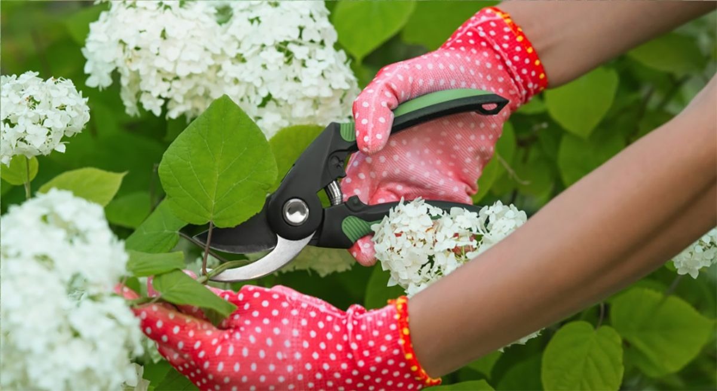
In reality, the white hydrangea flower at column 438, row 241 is 8.8 centimetres wide.
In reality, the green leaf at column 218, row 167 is 6.6 centimetres wide.
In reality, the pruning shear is 5.9 centimetres wide.
